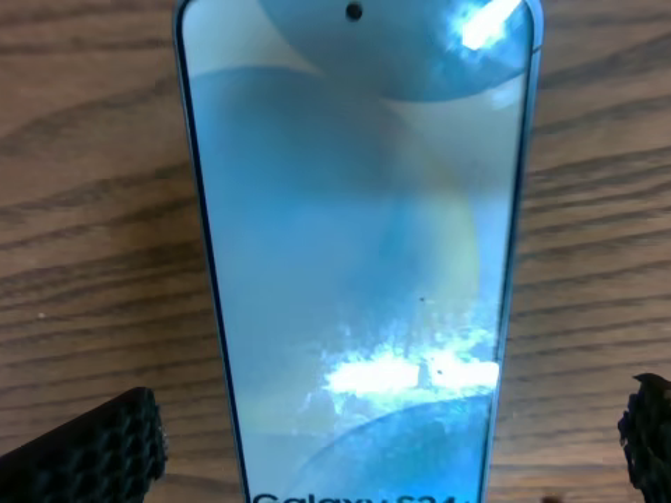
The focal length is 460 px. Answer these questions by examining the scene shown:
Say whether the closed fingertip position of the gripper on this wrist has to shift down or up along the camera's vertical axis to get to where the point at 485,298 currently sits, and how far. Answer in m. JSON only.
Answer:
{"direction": "up", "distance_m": 0.022}

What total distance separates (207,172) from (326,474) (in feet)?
0.307

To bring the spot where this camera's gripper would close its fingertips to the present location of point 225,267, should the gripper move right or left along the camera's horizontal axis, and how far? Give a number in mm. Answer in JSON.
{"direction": "left", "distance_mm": 35}

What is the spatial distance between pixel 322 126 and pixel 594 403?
4.51 inches

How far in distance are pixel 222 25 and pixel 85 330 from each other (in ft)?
0.310

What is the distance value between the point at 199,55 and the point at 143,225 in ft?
0.159

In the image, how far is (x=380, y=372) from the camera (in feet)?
0.395

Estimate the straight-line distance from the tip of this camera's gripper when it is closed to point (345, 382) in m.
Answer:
0.028

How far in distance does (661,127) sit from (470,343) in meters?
0.070

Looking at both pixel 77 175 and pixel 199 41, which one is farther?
pixel 77 175

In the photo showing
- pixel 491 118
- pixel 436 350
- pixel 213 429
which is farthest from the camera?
pixel 213 429

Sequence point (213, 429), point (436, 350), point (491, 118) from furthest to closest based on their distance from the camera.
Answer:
point (213, 429)
point (436, 350)
point (491, 118)

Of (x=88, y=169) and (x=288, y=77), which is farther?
(x=88, y=169)

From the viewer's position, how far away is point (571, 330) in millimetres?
122

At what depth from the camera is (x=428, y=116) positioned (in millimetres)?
95

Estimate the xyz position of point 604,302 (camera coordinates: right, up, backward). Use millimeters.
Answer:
(74, -14, -118)

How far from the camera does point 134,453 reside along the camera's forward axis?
8.4 cm

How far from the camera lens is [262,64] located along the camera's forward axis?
0.095 m

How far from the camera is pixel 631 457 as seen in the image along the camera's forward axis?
0.087 m

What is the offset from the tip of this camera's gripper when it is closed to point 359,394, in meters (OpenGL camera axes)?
(-0.002, -0.005, -0.029)

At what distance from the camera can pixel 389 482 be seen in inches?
5.31

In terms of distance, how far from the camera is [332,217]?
10.6 cm

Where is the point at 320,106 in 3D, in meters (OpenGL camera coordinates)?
(-0.003, 0.031, -0.097)

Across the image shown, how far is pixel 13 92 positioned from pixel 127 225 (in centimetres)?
3.9

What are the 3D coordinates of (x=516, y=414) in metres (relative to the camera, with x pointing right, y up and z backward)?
(0.056, -0.050, -0.135)

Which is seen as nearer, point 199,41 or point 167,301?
point 199,41

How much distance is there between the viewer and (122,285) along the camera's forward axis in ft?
0.427
